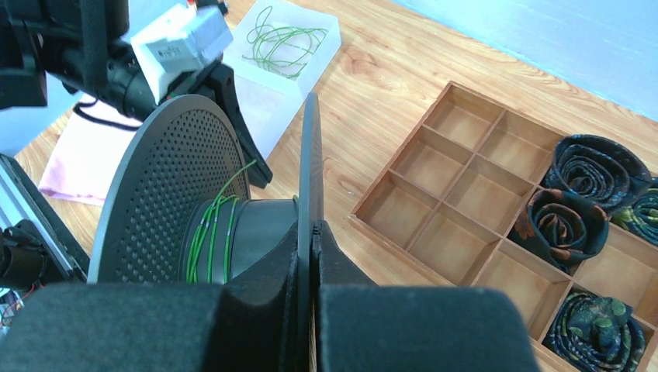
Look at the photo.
[request] does the spot at (63, 92) exceed 30 cm in distance from the camera
Reply YES or NO.
[reply] YES
[request] What depth would a depth sensor at the camera report for the spot at (562, 111)?
[reply] about 50.1 cm
[request] Estimate depth: the spot at (526, 253).
[reply] about 39.6 cm
[request] What's the depth to the spot at (559, 249)?
[reply] about 37.1 cm
